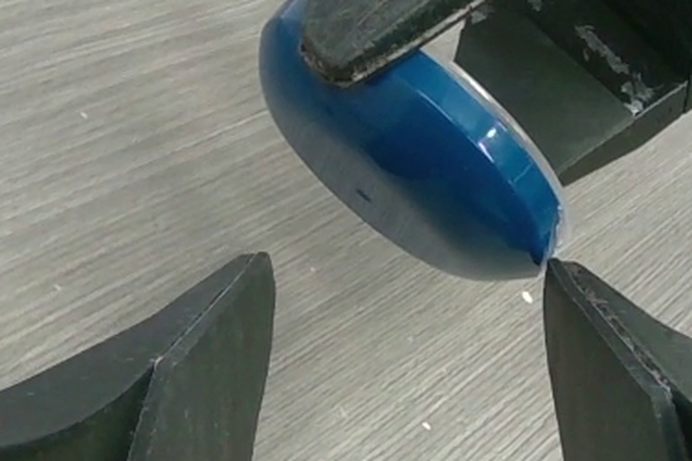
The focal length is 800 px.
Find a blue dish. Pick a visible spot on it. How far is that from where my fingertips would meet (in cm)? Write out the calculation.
Where the fingertips would meet: pixel (402, 278), depth ≈ 14.9 cm
Blue dish: pixel (406, 140), depth ≈ 12.9 cm
Ahead = object depth − fingertip depth = 12.9 − 14.9 = -2.0 cm
Right of the fingertips ≈ 0.1 cm
Down from the fingertips ≈ -2.5 cm
Distance = √(ahead² + right² + down²) = √((-2.0)² + 0.1² + (-2.5)²) = 3.2 cm
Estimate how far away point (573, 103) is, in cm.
20.2
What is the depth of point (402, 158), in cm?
13.1
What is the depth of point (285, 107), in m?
0.145
